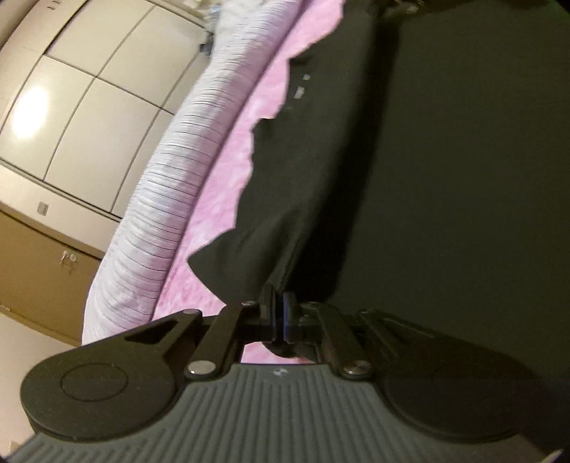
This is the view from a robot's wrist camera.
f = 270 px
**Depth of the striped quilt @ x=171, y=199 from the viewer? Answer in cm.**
50

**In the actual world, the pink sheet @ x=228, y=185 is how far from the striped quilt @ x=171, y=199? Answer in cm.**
16

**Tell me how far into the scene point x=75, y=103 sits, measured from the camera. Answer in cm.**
118

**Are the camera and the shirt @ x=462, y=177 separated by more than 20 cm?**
No

